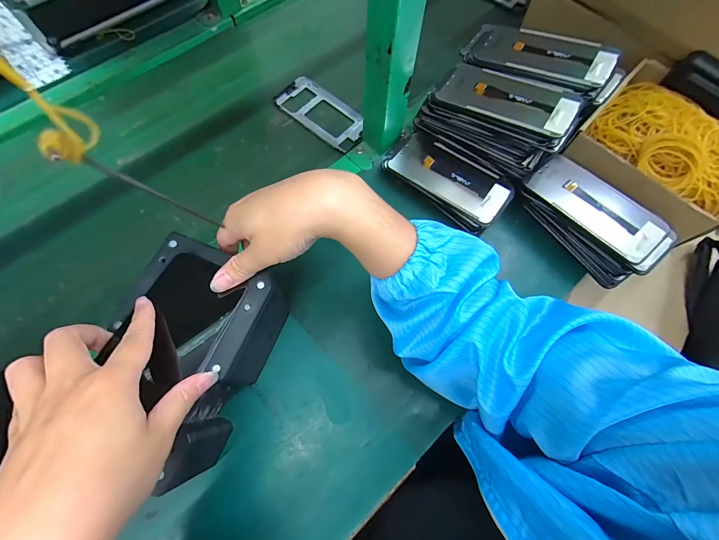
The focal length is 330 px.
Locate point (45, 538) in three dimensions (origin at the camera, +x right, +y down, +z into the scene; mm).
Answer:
(-135, 116, 142)

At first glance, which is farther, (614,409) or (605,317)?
(605,317)

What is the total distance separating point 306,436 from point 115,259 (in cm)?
33.5

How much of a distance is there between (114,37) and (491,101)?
63.0cm

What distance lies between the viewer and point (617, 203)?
1.265 ft

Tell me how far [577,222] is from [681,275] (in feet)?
0.786

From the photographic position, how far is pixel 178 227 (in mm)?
450

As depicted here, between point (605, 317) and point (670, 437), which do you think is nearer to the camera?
point (670, 437)

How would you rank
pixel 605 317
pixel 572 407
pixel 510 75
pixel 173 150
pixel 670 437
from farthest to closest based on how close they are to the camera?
pixel 173 150 > pixel 510 75 > pixel 605 317 > pixel 572 407 > pixel 670 437

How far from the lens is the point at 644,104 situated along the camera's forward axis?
409 mm

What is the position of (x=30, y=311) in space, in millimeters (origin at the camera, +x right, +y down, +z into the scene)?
(-394, 49, 395)

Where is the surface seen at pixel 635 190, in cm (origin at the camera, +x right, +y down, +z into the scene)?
(33.3, -9.6, 39.9)

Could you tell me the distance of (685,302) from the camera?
0.472 m

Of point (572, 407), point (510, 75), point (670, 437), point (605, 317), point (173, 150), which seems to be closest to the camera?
point (670, 437)

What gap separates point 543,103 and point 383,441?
42.1 cm

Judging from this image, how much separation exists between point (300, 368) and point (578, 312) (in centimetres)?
27.9

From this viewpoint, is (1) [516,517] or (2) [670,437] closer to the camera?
(2) [670,437]

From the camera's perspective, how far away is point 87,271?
0.423 metres

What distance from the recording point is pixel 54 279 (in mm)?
413

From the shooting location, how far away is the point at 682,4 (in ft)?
1.287

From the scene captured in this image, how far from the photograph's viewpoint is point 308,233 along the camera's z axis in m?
0.249

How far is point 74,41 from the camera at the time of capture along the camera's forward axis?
0.545m

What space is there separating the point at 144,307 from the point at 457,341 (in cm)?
26.1
